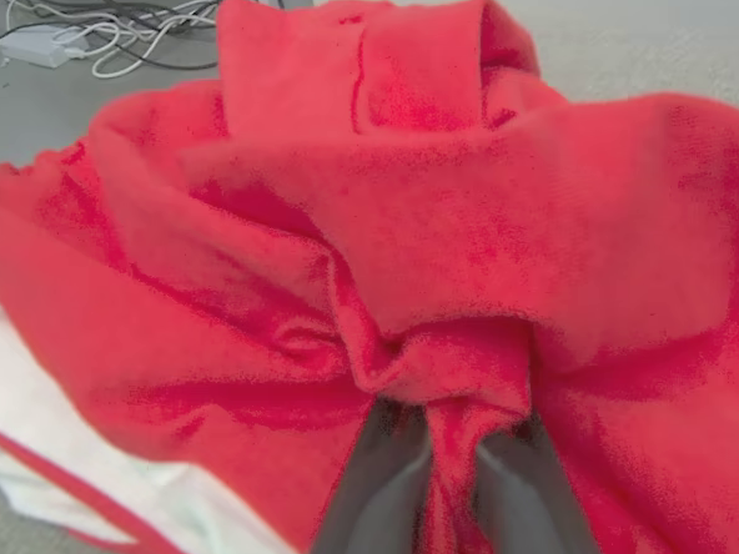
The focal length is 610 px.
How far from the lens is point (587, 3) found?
0.536m

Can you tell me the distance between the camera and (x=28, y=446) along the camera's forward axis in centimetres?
13.5

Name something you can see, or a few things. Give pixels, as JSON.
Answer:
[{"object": "red garment", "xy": [617, 260]}]

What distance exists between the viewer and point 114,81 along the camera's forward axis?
113.7 centimetres

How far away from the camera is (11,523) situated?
0.144 metres

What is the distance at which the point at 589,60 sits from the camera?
0.239 metres

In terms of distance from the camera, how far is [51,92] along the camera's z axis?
1168mm
